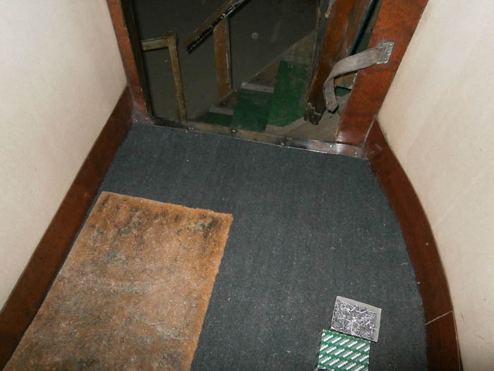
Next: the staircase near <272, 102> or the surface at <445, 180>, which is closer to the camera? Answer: It's the surface at <445, 180>.
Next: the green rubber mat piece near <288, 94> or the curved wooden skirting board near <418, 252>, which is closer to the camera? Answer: It's the curved wooden skirting board.
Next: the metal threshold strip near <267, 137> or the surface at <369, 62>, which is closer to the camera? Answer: It's the surface at <369, 62>.
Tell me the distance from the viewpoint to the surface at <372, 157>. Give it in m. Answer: The camera is 1.364 m from the surface at <372, 157>.
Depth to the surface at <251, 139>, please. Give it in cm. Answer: Depth: 142.8 cm.
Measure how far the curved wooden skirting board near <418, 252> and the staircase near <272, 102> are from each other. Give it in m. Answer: Looks like 0.955 m.
